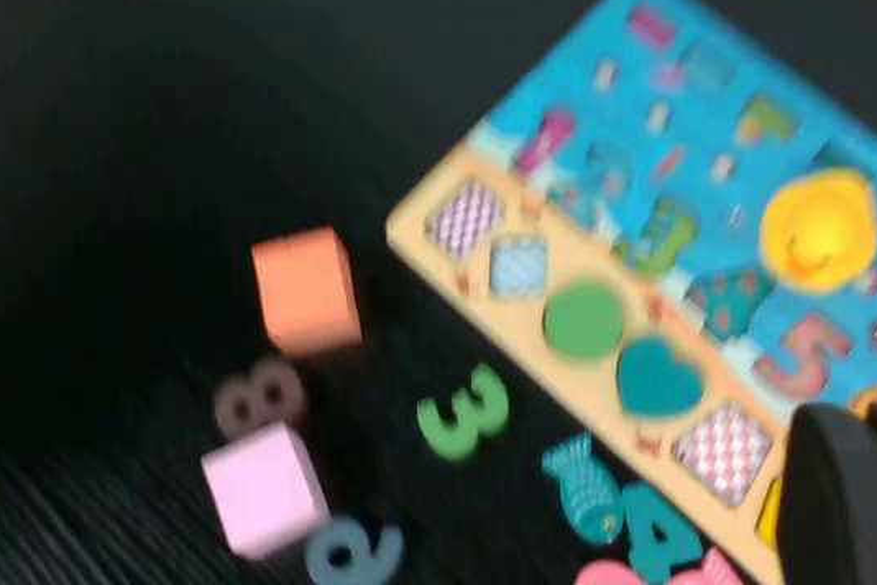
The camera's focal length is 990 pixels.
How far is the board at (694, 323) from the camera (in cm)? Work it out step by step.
Real size ≈ 19.8 cm
Endpoints: (594, 434), (868, 132)
Apparent size = √((868 − 594)² + (434 − 132)²) = 408 px
Depth = focal length × real size ÷ apparent size = 990 × 19.8 ÷ 408 = 48.0 cm
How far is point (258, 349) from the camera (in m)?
0.459
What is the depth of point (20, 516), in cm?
43.9
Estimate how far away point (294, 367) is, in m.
0.454
